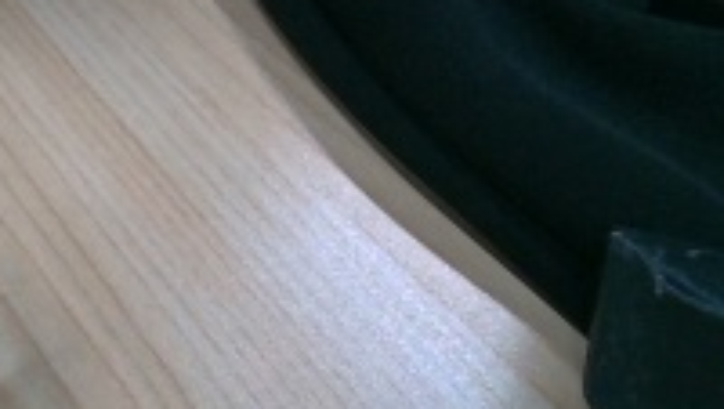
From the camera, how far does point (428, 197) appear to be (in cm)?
12.0

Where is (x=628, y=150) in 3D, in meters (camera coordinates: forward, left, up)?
(0.107, -0.033, 0.007)

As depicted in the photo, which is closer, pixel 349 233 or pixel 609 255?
pixel 609 255

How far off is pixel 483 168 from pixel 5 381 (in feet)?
0.233

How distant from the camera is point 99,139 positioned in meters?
0.116

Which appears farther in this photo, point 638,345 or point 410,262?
point 410,262

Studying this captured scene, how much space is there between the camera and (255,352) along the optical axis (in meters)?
0.103

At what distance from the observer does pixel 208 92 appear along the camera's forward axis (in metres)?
0.123

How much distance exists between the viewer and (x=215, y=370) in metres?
0.101

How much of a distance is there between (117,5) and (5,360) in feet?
0.210

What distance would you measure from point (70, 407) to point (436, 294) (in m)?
0.051

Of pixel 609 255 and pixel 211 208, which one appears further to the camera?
pixel 211 208

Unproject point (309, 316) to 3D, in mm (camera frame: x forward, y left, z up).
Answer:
(107, 7, -15)

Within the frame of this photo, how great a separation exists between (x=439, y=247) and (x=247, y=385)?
0.112 feet

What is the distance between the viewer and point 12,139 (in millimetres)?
113

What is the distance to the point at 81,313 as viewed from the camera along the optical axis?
10.2 cm

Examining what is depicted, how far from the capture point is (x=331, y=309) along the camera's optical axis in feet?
0.355

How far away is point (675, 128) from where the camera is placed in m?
0.117

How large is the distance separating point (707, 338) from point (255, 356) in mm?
52

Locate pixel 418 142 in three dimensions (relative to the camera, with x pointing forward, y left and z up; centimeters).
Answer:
(12.0, -0.8, 0.9)

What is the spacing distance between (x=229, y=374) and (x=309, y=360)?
11 millimetres
